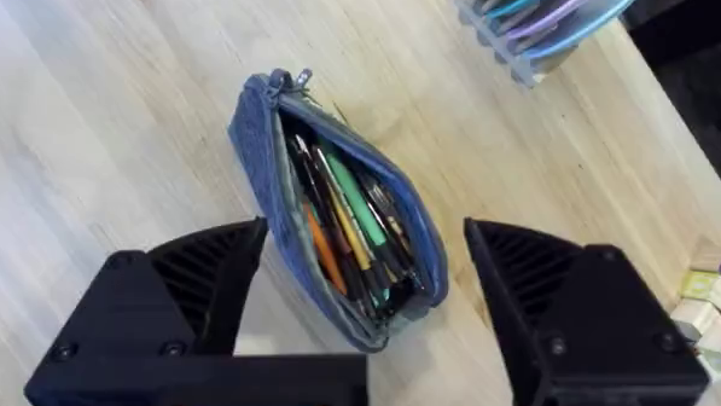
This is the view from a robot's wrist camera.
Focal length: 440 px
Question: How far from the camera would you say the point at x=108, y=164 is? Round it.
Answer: Depth: 0.36 metres.

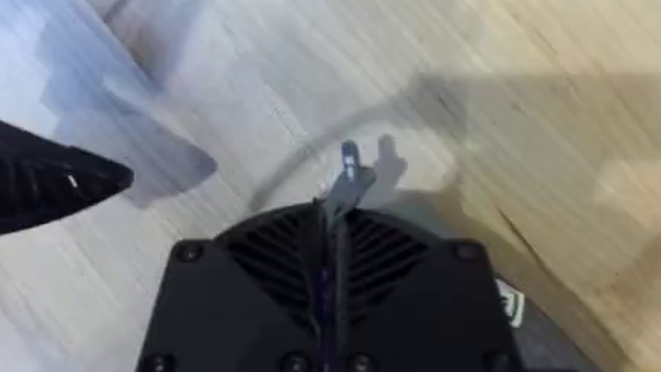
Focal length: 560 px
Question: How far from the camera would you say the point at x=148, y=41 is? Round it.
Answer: Depth: 0.28 metres.

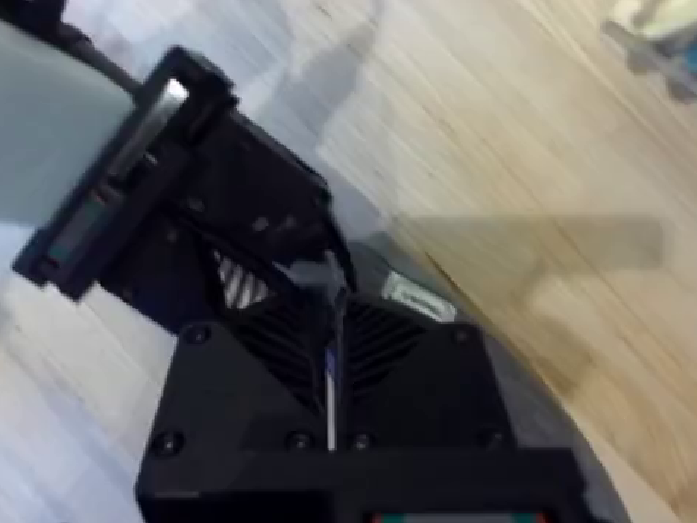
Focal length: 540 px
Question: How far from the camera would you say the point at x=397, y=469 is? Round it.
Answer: Depth: 0.10 metres.

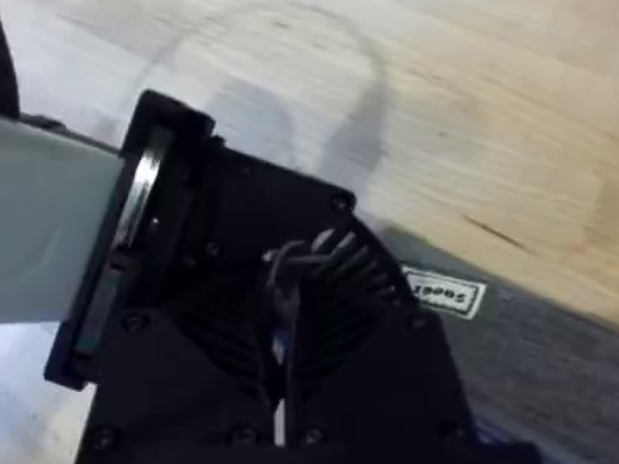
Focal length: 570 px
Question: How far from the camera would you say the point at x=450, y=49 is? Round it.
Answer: Depth: 0.32 metres.

